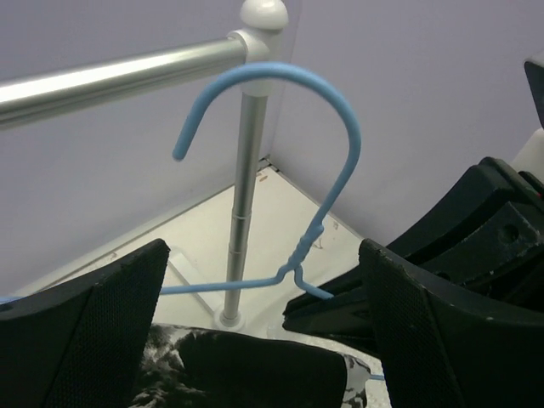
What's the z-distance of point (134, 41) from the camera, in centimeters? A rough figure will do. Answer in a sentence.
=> Point (134, 41) sits 46 centimeters from the camera.
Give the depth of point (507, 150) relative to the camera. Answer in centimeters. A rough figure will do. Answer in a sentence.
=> Point (507, 150) is at a depth of 54 centimeters.
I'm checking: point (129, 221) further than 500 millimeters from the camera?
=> yes
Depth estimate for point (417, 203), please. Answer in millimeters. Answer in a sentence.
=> Point (417, 203) sits 701 millimeters from the camera.
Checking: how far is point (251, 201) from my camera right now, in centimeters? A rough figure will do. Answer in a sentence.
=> Measured from the camera, point (251, 201) is 34 centimeters away.
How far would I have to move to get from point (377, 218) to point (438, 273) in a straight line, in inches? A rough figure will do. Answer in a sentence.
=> The 3D distance between point (377, 218) and point (438, 273) comes to 26 inches.
